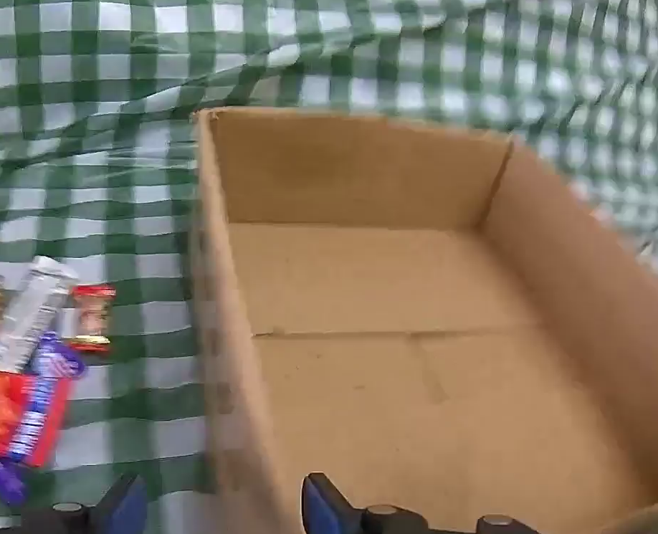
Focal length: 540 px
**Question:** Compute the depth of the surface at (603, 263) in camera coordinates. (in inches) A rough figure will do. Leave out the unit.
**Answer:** 15

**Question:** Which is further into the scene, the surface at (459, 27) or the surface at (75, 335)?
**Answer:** surface at (459, 27)

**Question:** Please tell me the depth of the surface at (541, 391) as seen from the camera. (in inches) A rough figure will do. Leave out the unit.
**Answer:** 14

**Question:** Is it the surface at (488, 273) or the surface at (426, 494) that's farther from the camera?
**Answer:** surface at (488, 273)

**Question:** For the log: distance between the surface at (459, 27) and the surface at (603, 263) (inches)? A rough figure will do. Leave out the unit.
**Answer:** 16

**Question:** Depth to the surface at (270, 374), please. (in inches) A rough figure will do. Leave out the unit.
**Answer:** 13

